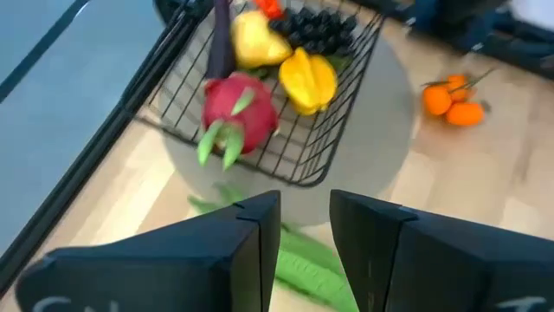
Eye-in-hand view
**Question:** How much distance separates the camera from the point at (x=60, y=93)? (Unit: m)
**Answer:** 1.278

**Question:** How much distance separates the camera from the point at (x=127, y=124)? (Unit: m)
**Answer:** 0.417

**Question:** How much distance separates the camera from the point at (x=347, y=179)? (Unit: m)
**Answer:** 0.392

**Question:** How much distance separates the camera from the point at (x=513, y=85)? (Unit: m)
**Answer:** 0.441

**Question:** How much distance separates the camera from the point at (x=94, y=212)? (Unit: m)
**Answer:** 0.377

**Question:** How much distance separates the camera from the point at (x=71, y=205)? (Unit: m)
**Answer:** 0.379

